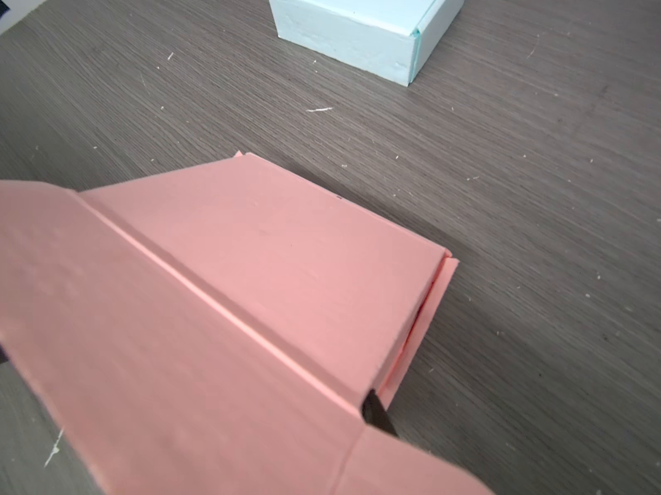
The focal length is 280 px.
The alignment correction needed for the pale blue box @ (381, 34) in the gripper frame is 4.1 cm to the right and 13.0 cm up.
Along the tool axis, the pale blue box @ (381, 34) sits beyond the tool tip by 20.6 cm.
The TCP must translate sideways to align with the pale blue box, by 4.1 cm to the right.
